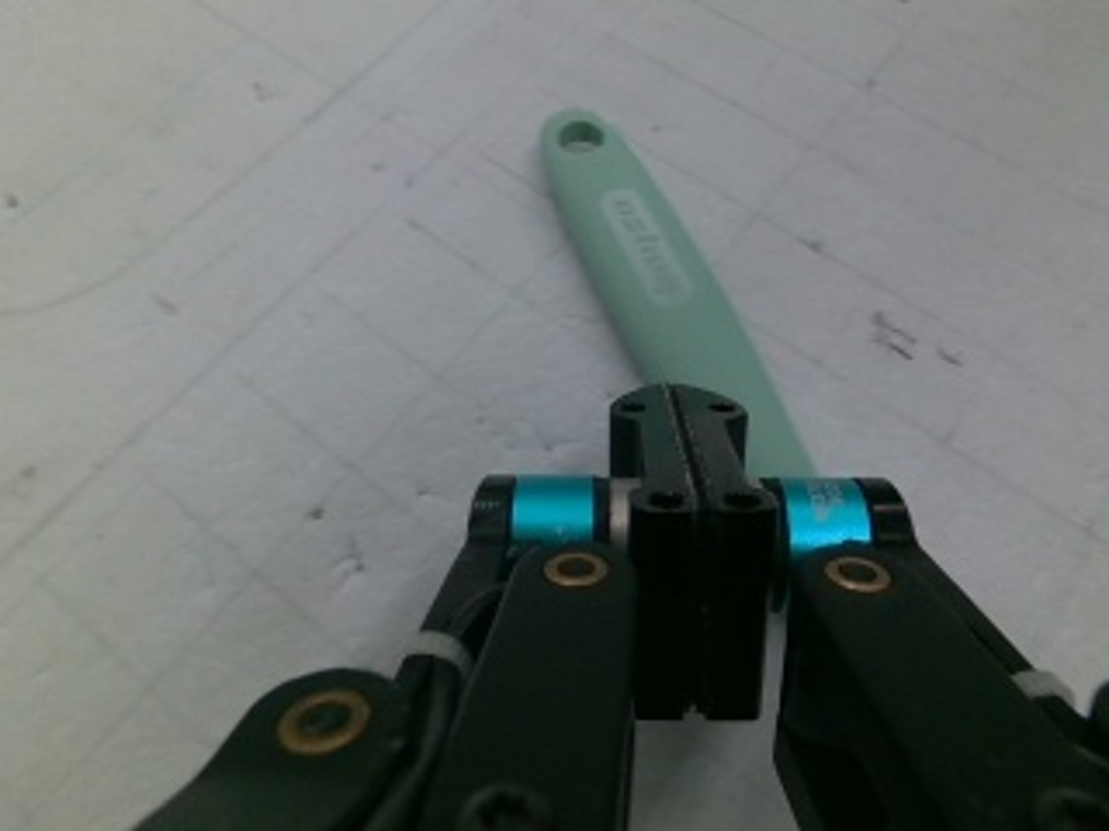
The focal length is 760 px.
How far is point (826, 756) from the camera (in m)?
0.07
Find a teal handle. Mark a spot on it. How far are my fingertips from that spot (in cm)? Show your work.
Where the fingertips would meet: pixel (664, 465), depth: about 11.4 cm
Teal handle: pixel (674, 320), depth: about 12.3 cm
Ahead = object depth - fingertip depth = 12.3 - 11.4 = 0.9 cm
Right of the fingertips: about 0.3 cm
Down from the fingertips: about -2.3 cm
Distance = sqrt(ahead^2 + right^2 + down^2) = sqrt(0.9^2 + 0.3^2 + (-2.3)^2) = 2.5 cm
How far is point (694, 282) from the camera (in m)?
0.13
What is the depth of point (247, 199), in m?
0.14
